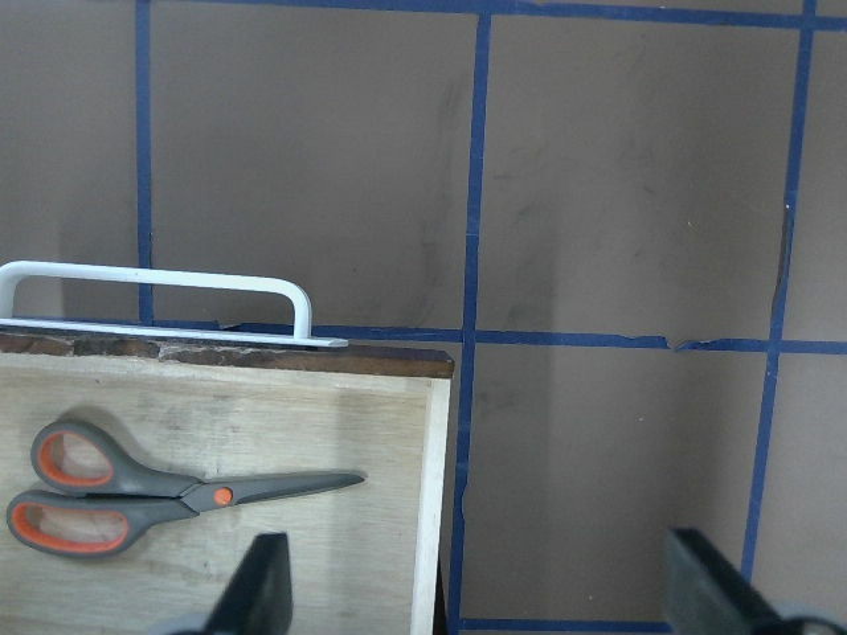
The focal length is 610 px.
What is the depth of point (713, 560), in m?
0.12
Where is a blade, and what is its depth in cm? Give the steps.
Position in the image: (216, 495)
Edges: (181, 500), (351, 473)
Span in the image = sqrt((351 - 181)**2 + (500 - 473)**2) = 172 px
Physical span ~ 9.8 cm
Distance from the camera = focal length * physical span / span in the image = 610 * 9.8 / 172 = 34.8 cm
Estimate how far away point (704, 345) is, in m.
0.48
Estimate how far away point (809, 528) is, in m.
0.50
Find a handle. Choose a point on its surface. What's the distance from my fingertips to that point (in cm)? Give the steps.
Where the fingertips would meet: at (472, 543), depth ~ 16.0 cm
Handle: at (54, 523), depth ~ 35.5 cm
Ahead = object depth - fingertip depth = 35.5 - 16.0 = 19.5 cm
Right of the fingertips ~ -23.0 cm
Down from the fingertips ~ 6.2 cm
Distance = sqrt(ahead**2 + right**2 + down**2) = sqrt(19.5**2 + (-23.0)**2 + 6.2**2) = 30.8 cm
